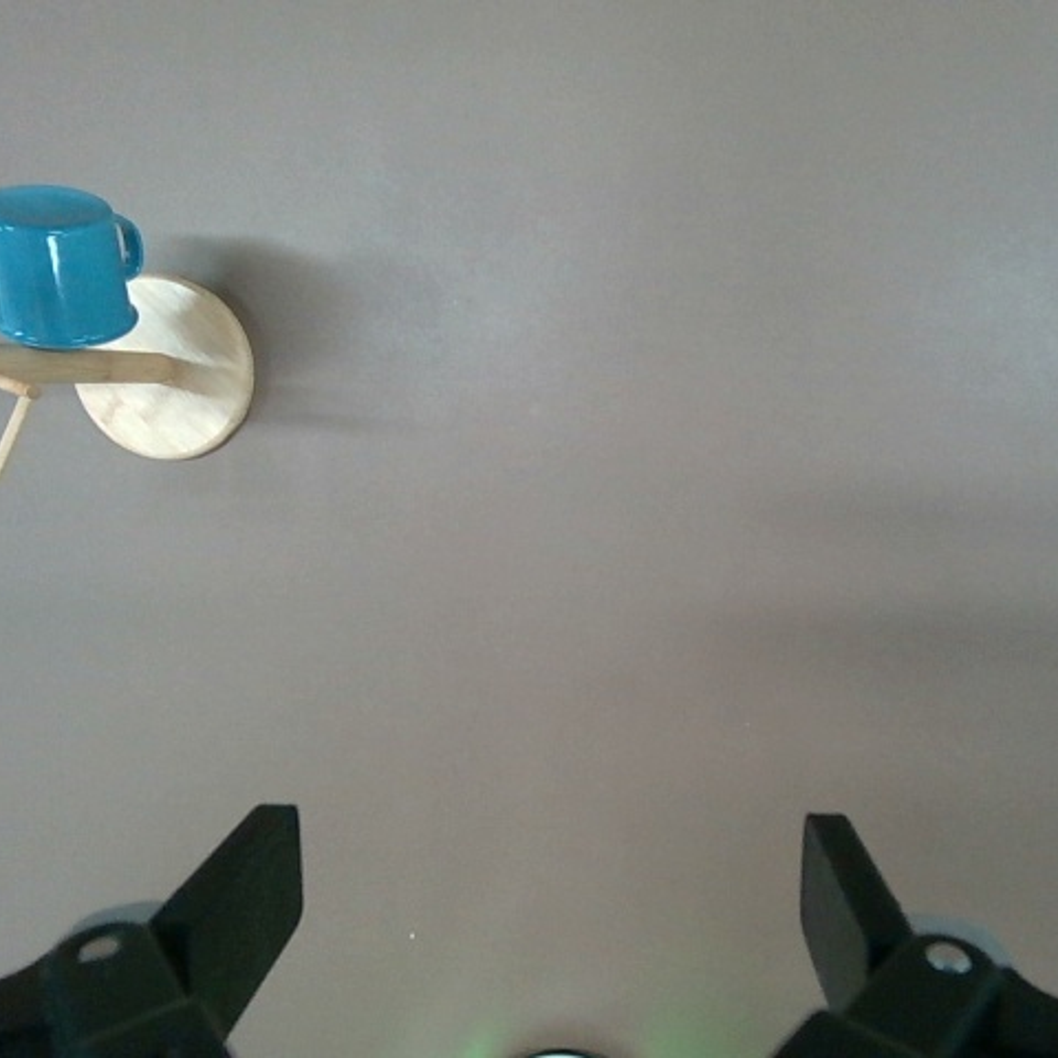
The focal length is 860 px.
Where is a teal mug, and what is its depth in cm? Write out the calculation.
Pixel: (60, 265)
Edges: (61, 186), (61, 347)
Span in pixels = 347 − 186 = 161 px
Actual span ≈ 8.9 cm
Depth = focal length × actual span / span in pixels = 860 × 8.9 / 161 = 47.5 cm
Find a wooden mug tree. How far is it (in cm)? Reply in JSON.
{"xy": [170, 397], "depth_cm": 60.8}
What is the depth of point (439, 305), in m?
0.602
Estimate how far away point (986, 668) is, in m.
0.633
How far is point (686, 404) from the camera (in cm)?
60.7
